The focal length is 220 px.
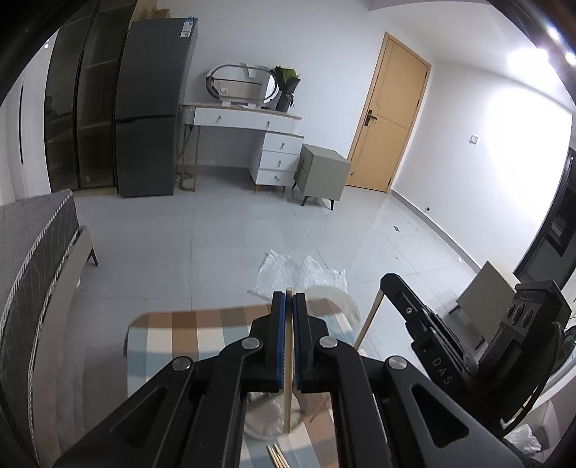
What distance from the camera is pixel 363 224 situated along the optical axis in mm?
1935

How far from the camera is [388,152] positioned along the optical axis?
8.473ft

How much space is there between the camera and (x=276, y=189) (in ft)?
6.81

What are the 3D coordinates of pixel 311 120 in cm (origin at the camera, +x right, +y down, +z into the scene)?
(24.3, -128.6, 201.0)

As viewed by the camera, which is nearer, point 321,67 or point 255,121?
point 255,121

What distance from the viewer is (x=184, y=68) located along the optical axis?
3.218ft

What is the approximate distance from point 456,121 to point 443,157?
53.4 centimetres

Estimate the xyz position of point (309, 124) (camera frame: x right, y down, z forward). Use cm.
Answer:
(23.0, -124.8, 204.0)

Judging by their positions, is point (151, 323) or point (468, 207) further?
point (468, 207)

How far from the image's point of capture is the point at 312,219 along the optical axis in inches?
69.57

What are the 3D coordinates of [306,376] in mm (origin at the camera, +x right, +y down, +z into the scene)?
(6, 42, 63)

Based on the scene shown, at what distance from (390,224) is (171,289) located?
6.621ft

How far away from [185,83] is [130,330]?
174.5 cm

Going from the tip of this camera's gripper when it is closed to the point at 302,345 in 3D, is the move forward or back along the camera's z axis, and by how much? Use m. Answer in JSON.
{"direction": "back", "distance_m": 0.055}

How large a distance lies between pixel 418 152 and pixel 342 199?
1.46m

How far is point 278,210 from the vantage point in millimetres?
1762

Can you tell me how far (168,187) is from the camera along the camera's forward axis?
1.53m

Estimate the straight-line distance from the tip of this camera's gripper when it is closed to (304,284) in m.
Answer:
1.01

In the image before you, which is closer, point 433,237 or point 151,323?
point 151,323

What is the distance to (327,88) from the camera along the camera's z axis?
5.954ft

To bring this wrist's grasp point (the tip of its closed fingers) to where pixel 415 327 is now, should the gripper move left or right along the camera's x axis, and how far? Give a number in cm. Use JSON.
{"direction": "right", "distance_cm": 8.5}

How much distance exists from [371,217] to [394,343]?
4.680 ft

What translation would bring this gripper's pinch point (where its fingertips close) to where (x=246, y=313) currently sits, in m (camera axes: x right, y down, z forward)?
(-0.106, 0.139, 0.415)

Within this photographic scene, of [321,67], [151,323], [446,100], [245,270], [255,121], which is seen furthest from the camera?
[446,100]

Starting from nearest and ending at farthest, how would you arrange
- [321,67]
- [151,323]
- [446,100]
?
[151,323] → [321,67] → [446,100]

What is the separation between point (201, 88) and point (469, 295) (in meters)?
2.59

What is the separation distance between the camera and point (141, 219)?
125.7 cm
